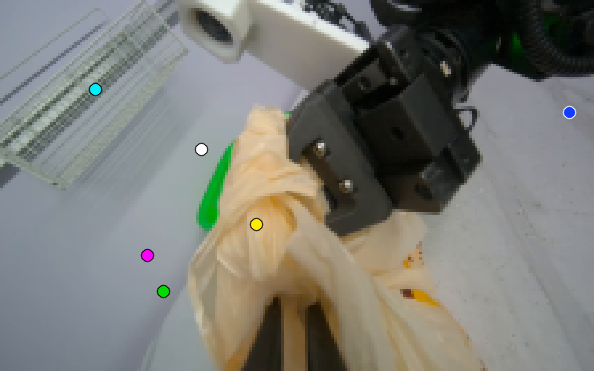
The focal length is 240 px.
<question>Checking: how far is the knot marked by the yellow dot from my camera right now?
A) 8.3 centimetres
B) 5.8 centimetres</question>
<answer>A</answer>
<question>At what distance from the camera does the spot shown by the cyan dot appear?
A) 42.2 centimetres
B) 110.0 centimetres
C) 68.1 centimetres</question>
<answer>A</answer>
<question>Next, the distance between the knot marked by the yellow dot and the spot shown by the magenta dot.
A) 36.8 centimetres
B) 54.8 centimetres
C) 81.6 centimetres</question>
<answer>B</answer>
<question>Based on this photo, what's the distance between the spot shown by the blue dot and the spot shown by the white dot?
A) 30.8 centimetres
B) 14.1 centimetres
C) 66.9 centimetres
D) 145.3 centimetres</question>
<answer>C</answer>
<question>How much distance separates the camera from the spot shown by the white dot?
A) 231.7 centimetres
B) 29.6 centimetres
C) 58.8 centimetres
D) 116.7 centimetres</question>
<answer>C</answer>
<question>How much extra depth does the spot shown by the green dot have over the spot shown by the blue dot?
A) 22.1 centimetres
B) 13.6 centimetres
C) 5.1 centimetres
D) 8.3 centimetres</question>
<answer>A</answer>
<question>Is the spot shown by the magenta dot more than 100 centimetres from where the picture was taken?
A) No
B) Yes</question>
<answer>A</answer>
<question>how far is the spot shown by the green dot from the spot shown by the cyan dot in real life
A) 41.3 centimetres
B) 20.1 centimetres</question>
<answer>A</answer>
